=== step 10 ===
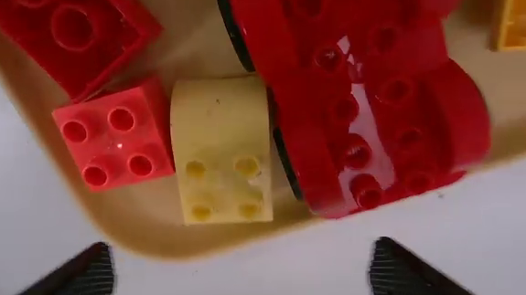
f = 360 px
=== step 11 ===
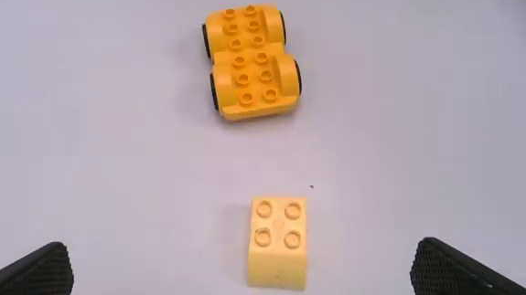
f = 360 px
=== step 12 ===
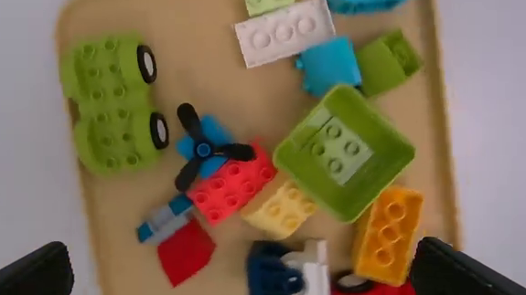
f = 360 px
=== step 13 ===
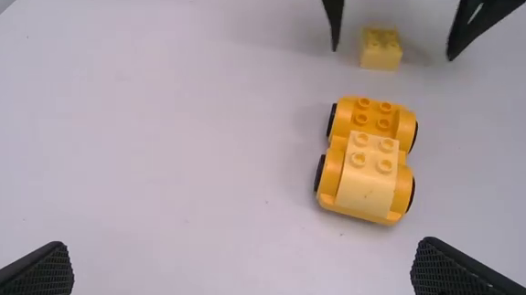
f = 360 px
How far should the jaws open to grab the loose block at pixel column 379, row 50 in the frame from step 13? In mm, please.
About 34 millimetres.
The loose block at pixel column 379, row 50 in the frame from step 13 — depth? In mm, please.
The depth is 309 millimetres.
